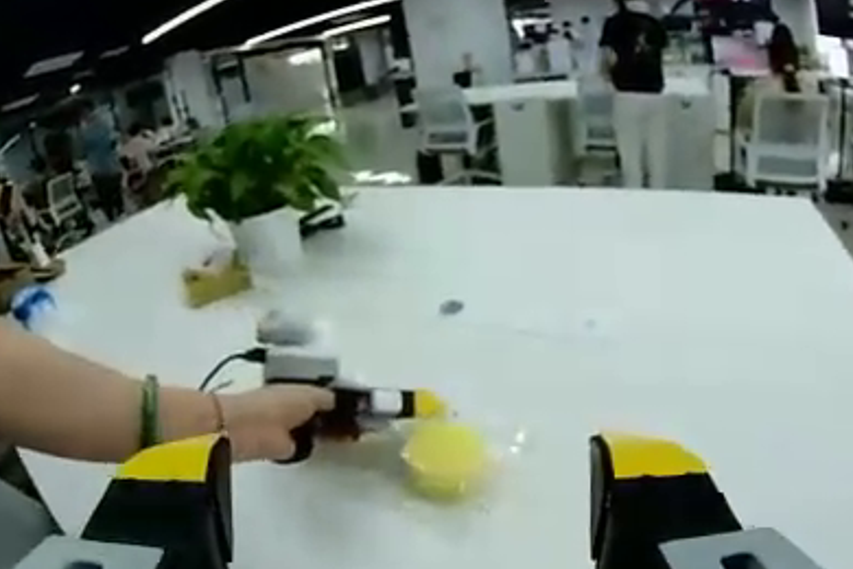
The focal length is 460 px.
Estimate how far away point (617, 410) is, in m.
0.435
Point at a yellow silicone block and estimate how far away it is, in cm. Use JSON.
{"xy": [445, 454], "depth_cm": 38.9}
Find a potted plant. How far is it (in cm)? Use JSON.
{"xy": [265, 169], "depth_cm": 86.8}
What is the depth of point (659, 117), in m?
2.493
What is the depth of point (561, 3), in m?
5.485
